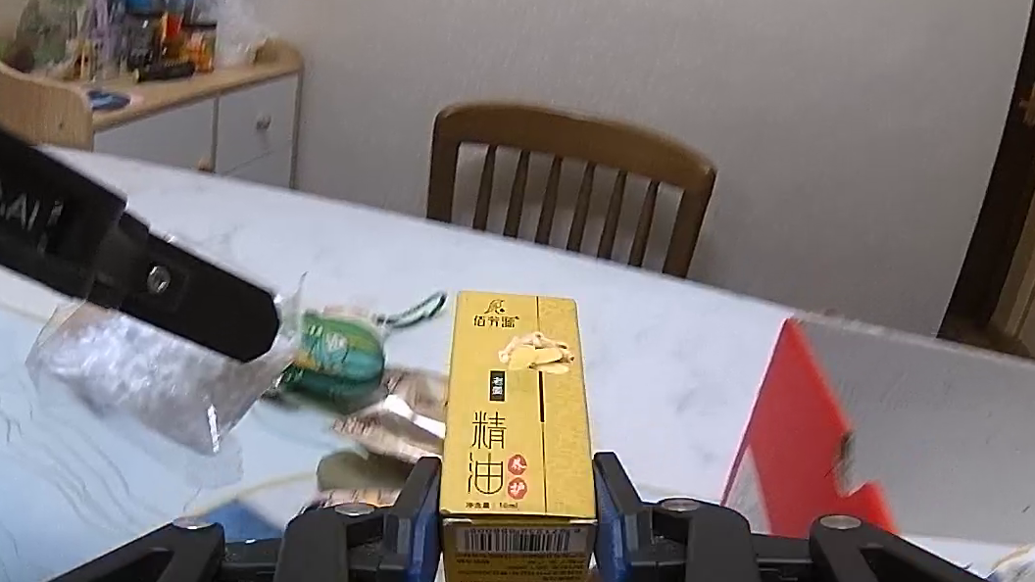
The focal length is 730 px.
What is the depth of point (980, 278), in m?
2.687
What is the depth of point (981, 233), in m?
2.622
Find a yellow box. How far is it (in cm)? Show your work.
Pixel: (519, 419)
Endpoints: (442, 442), (591, 445)
Size in the image = √((591 - 442)² + (445 - 442)²) = 149 px
Physical size ≈ 2.8 cm
Depth = focal length · physical size / size in the image = 730 · 2.8 / 149 = 13.7 cm
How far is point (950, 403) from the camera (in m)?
0.304
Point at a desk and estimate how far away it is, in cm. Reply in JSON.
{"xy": [622, 272], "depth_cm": 60.8}
